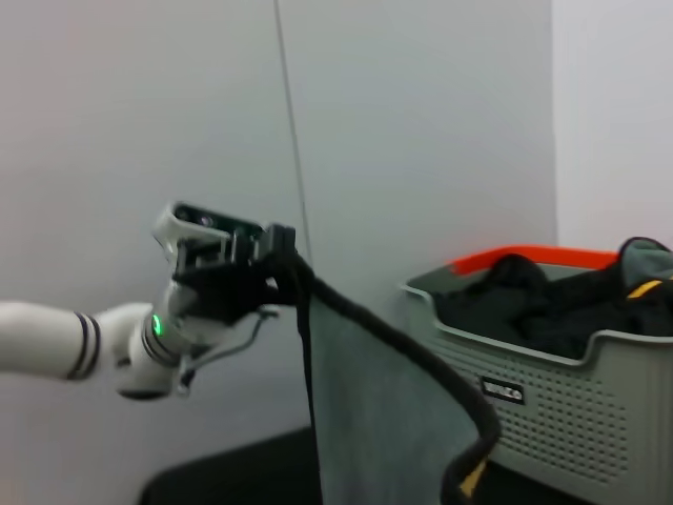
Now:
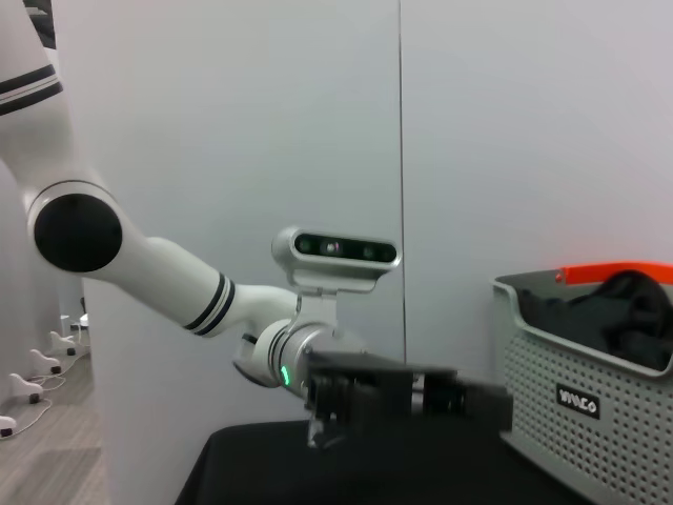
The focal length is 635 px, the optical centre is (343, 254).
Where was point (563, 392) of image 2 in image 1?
[487, 384]
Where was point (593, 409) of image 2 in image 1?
[518, 397]
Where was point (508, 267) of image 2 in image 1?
[411, 267]
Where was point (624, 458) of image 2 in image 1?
[551, 436]
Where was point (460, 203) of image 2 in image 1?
[357, 213]
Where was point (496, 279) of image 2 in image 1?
[407, 283]
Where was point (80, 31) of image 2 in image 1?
out of view
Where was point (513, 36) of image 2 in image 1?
[386, 49]
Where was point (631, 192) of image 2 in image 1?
[500, 182]
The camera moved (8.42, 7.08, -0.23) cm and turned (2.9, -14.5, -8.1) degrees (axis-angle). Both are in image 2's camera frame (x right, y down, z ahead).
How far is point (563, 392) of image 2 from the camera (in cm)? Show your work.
Match in image 1: (487, 384)
Lens distortion: small
With the camera's turn undone = (487, 384) rotated by (-2.9, 14.5, 8.1) degrees = (648, 465)
Shift in x = 648 - 563 = 85 px
Pixels from centre = 648 - 343 = 305 px
Depth = (focal length · move right - pixels from centre · move ahead) / shift = (635 · 8.42 - 305 · (-0.23)) / 85 = (5346.7 - (-70.15)) / 85 = 5416.85 / 85 = 63.7 cm
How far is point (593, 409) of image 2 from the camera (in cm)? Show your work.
Match in image 1: (518, 397)
Lens distortion: small
With the camera's turn undone = (518, 397) rotated by (-2.9, 14.5, 8.1) degrees = (683, 487)
Shift in x = 683 - 593 = 90 px
Pixels from centre = 683 - 343 = 340 px
Depth = (focal length · move right - pixels from centre · move ahead) / shift = (635 · 8.42 - 340 · (-0.23)) / 90 = (5346.7 - (-78.2)) / 90 = 5424.9 / 90 = 60.3 cm
